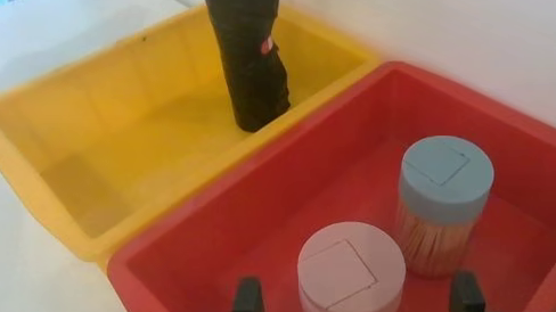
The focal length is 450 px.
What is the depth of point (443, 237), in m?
0.251
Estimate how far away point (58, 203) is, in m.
0.261
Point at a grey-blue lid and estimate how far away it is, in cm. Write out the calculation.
Location: (447, 173)
Opposite edges: (401, 165), (488, 194)
Span in pixels = √((488 − 401)² + (194 − 165)²) = 92 px
Actual span ≈ 4.8 cm
Depth = focal length × actual span / span in pixels = 450 × 4.8 / 92 = 23.5 cm
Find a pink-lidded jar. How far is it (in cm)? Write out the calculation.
Location: (351, 267)
Opposite edges: (300, 298), (400, 298)
Span in pixels = 400 − 300 = 100 px
Actual span ≈ 4.5 cm
Depth = focal length × actual span / span in pixels = 450 × 4.5 / 100 = 20.2 cm
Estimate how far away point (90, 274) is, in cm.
30.6
